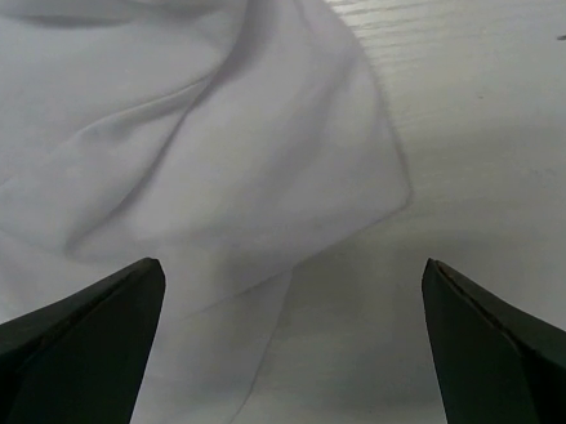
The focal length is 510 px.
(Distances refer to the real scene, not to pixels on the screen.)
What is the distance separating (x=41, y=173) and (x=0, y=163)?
0.053 ft

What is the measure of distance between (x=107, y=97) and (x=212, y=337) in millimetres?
101

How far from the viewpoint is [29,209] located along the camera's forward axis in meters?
0.20

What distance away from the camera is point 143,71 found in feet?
0.60

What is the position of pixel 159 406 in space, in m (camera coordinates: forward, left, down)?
(0.218, 0.053, 0.083)

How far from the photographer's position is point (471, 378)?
10.3 centimetres

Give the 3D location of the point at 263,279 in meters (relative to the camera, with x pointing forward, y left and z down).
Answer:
(0.199, 0.007, 0.026)

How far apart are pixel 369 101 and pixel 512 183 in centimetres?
6.2

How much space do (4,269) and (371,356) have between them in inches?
5.99

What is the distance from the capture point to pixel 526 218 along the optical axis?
0.18m

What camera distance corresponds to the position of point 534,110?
17.6cm

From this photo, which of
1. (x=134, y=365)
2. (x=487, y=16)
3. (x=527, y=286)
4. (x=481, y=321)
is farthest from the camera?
(x=527, y=286)

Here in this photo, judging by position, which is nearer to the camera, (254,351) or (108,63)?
(108,63)

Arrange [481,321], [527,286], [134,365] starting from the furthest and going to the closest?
1. [527,286]
2. [134,365]
3. [481,321]

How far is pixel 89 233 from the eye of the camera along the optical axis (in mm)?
201

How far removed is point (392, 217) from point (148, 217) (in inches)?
3.67

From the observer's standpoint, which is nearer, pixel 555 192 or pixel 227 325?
pixel 555 192

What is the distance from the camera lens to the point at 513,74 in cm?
17.4

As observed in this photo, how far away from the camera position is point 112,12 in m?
0.17

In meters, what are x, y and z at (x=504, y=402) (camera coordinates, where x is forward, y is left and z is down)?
(0.085, -0.039, 0.033)

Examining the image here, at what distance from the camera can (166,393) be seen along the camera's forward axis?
21.6 cm

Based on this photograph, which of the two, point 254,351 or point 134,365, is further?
point 254,351

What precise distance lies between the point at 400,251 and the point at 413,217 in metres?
0.01
